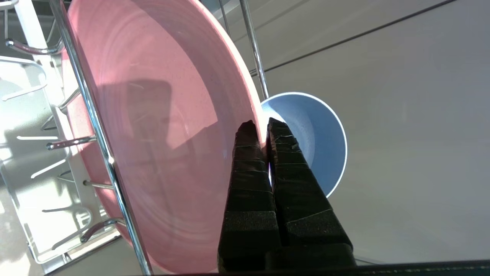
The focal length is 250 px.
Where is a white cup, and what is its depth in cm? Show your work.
Pixel: (293, 107)
Edge pixels: (283, 93), (343, 171)
Apparent span = √((343 - 283)² + (171 - 93)²) = 98 px
Real span ≈ 9.5 cm
Depth = focal length · real span / apparent span = 250 · 9.5 / 98 = 24.2 cm
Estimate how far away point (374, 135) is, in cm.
31.8
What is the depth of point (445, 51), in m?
0.245
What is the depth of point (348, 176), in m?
0.362
